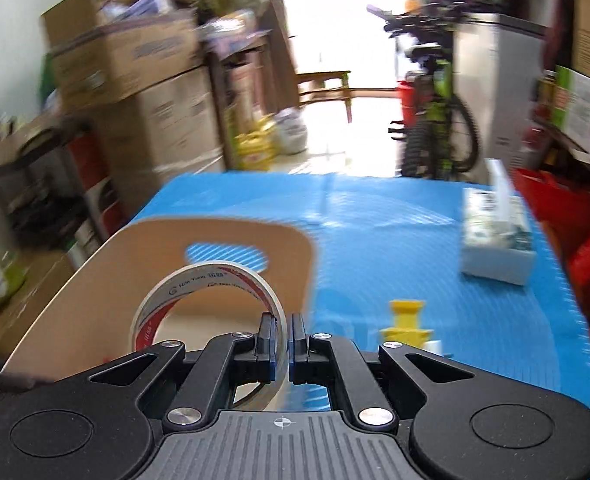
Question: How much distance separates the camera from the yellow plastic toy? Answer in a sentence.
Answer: The distance from the camera to the yellow plastic toy comes out to 0.26 metres.

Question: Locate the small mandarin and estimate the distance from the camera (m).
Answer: I can't spot any small mandarin.

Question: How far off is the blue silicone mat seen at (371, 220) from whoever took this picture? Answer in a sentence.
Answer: The estimated depth of the blue silicone mat seen at (371, 220) from the camera is 0.46 metres.

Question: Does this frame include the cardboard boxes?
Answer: yep

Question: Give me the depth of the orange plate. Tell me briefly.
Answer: I can't spot any orange plate.

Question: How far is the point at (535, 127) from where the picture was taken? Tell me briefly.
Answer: The point at (535, 127) sits 0.98 metres from the camera.

